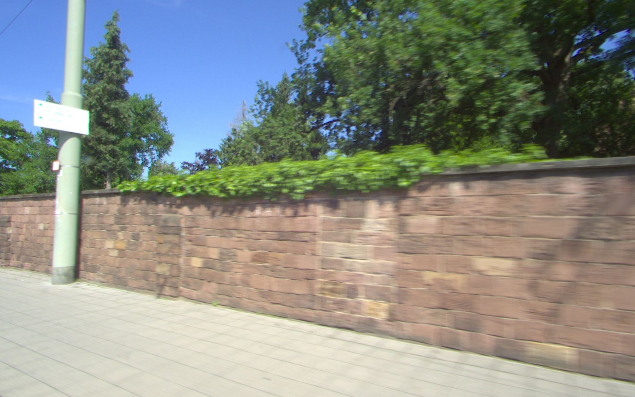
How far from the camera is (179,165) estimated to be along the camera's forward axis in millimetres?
62393

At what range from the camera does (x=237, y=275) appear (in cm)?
569

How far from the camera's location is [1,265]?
10403mm

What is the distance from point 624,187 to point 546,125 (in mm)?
10792

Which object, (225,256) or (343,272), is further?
(225,256)

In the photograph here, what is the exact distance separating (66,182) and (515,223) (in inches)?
356

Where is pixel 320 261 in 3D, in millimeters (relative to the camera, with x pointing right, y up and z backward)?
(39, -812, -4926)

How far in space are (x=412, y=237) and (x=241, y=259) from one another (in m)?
2.73

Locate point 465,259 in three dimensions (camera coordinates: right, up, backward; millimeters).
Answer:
(1601, -640, -3968)

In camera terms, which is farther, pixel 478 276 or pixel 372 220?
pixel 372 220

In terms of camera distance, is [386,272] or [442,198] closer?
[442,198]

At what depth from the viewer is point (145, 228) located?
6847 millimetres

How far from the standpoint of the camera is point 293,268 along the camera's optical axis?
5105 mm

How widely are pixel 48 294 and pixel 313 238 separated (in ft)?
17.2

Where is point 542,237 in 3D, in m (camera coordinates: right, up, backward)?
(2.22, -0.37, -3.62)

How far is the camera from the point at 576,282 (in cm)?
344

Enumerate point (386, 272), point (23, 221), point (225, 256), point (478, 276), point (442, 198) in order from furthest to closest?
point (23, 221), point (225, 256), point (386, 272), point (442, 198), point (478, 276)

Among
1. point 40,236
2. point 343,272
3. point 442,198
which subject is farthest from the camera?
point 40,236

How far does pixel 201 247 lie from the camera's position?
6.21 meters

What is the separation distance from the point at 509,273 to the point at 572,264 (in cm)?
54

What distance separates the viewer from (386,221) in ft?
14.7

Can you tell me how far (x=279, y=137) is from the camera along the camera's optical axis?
48.4 ft

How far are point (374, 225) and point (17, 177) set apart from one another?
146 ft
